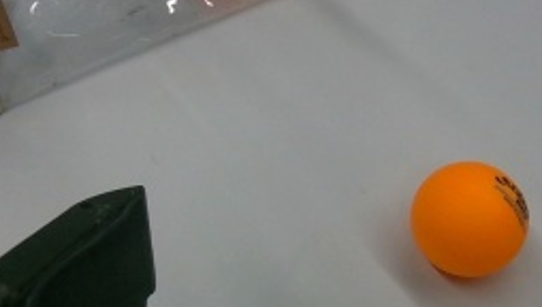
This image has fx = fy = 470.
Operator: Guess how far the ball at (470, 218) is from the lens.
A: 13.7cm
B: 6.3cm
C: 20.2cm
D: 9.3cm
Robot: A
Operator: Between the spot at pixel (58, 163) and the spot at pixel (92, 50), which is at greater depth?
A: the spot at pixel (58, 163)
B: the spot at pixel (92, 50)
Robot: B
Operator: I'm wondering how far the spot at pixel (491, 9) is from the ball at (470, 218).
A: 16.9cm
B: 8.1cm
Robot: A
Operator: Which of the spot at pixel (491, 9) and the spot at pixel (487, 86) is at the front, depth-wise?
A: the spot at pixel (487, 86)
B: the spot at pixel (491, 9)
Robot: A
